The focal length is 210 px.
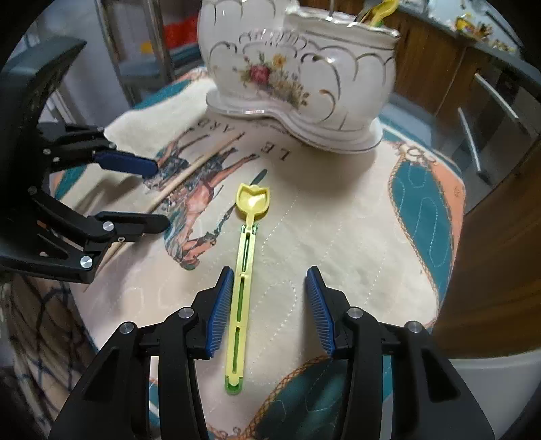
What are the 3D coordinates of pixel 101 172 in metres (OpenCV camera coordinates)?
(-0.189, -0.057, 0.170)

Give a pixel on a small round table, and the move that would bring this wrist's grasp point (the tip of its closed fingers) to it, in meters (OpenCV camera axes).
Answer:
(422, 210), offset (0.131, -0.048, 0.017)

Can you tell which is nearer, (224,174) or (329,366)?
(329,366)

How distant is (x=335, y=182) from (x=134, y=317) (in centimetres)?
18.2

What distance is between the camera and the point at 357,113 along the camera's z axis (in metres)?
0.122

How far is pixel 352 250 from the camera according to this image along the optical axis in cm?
13.3

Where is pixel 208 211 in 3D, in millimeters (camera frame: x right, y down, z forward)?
(-46, -9, 147)

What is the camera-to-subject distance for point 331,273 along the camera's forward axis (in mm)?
126

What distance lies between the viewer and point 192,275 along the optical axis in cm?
12.6

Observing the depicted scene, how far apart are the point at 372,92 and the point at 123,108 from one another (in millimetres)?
891

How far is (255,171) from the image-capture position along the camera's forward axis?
16.5cm

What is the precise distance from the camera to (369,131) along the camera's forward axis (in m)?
0.155

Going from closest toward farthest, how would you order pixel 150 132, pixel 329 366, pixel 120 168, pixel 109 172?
1. pixel 329 366
2. pixel 120 168
3. pixel 109 172
4. pixel 150 132

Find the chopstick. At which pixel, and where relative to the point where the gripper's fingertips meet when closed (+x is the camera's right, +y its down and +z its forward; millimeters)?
(189,172), offset (-69, -79, 34)

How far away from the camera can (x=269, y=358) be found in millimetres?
102

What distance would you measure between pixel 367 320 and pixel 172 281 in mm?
116

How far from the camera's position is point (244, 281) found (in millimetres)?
122

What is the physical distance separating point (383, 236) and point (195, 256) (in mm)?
134

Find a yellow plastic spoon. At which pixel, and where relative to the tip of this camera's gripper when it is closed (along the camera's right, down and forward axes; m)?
(244, 257), offset (-0.017, -0.016, 0.000)

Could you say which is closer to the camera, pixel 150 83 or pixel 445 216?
pixel 445 216
